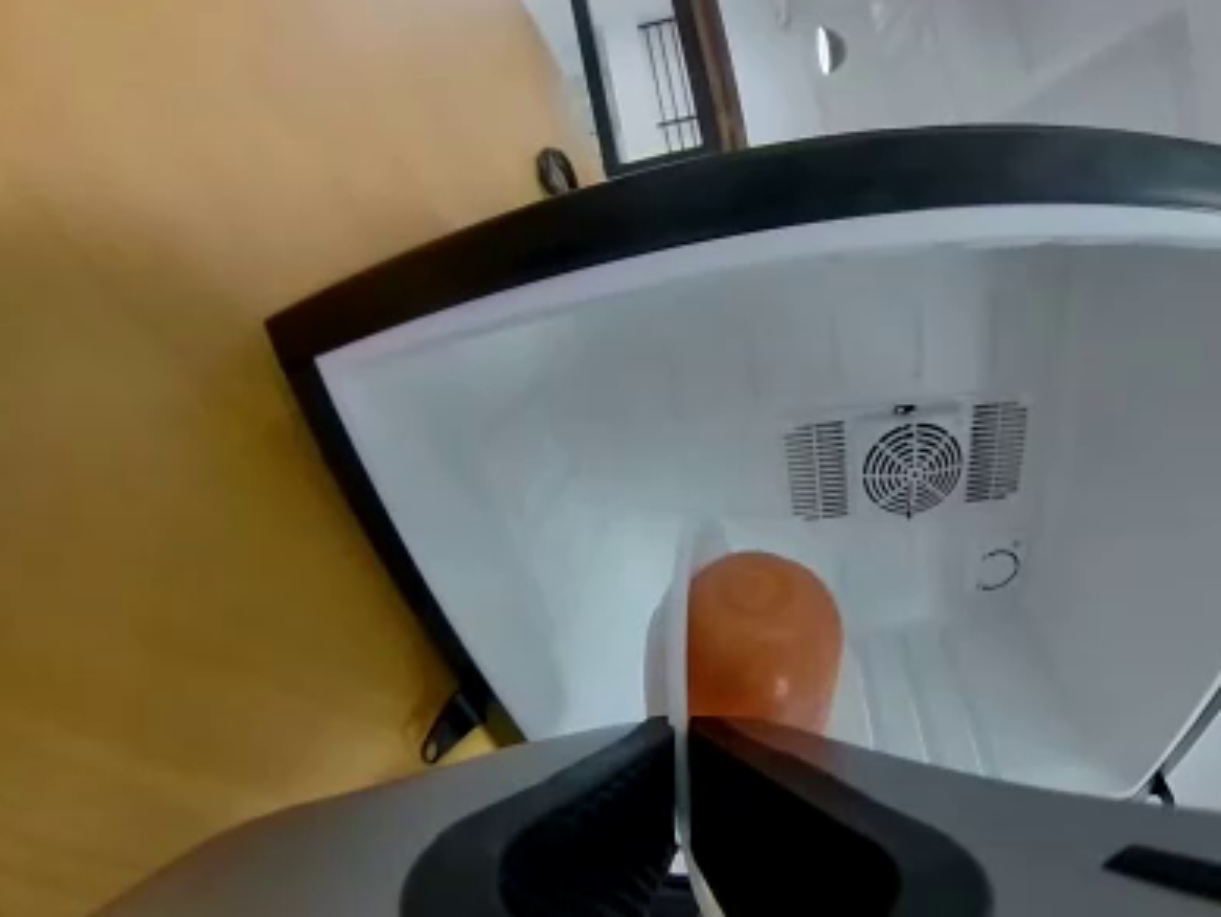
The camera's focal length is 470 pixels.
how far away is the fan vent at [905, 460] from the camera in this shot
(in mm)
349 millimeters
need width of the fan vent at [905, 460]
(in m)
0.080 meters
